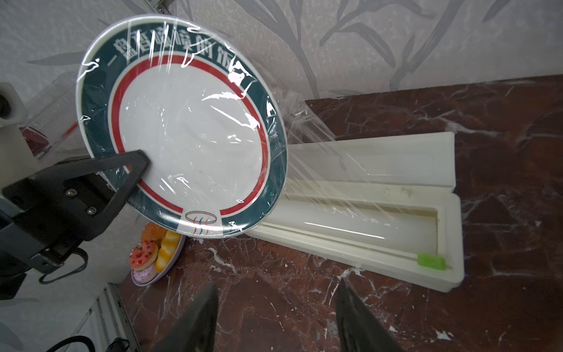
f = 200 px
the small green slider near (x=435, y=262) ahead of fingertips along the gripper's axis: 8.5 centimeters.
the plate near (x=173, y=97) ahead of fingertips along the gripper's axis: 10.2 centimeters.
the small green slider near (x=435, y=262) horizontal side vs hand: Right.
the plate near (x=173, y=97) up/down offset (gripper frame): 7.1 centimeters up.
the plate near (x=173, y=97) left/right of gripper: Left.
